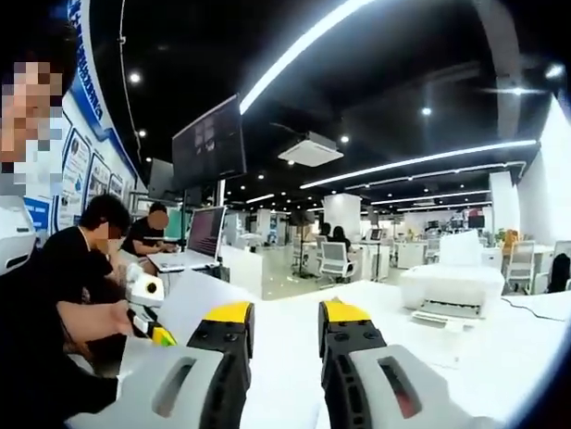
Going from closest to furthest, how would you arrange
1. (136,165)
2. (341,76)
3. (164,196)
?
(164,196) → (341,76) → (136,165)

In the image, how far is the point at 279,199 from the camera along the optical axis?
538.4 cm

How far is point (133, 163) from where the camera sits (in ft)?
11.980

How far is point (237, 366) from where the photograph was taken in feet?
0.162

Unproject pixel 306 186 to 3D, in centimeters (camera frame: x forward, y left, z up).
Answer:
(541.7, -59.6, 77.9)

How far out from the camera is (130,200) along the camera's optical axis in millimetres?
3924

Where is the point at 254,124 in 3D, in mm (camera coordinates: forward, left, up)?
(3102, 529, 1556)

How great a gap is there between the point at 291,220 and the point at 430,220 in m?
4.423

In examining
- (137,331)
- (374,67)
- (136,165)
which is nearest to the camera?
(137,331)

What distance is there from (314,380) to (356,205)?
5.692 meters

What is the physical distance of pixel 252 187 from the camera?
5.390 m

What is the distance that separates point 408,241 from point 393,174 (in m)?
2.007

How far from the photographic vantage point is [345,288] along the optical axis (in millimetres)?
944

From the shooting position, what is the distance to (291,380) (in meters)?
0.275

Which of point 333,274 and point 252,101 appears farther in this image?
point 333,274

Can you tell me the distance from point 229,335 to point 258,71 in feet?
8.510

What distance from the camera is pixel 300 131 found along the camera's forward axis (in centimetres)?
327.1

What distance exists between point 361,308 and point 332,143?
3209 millimetres

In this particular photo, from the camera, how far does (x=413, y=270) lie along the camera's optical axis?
0.658 meters

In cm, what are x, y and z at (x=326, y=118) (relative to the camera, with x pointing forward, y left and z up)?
(285.8, -66.2, 156.9)

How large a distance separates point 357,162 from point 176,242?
4146 mm

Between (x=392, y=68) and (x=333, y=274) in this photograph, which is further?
(x=333, y=274)

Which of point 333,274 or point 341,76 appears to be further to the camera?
point 333,274
